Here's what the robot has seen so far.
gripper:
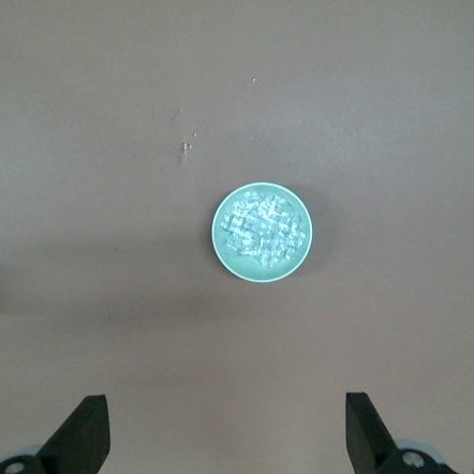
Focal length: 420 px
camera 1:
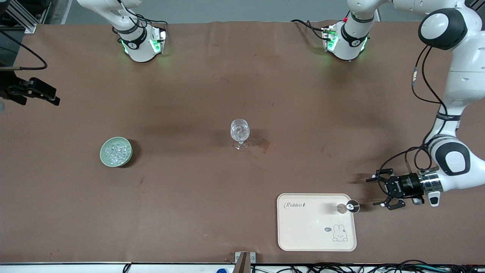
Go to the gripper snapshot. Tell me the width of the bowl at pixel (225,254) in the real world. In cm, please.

14.0

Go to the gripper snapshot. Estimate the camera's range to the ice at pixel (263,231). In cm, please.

58.6

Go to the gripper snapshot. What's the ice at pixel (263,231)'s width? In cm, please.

11.0

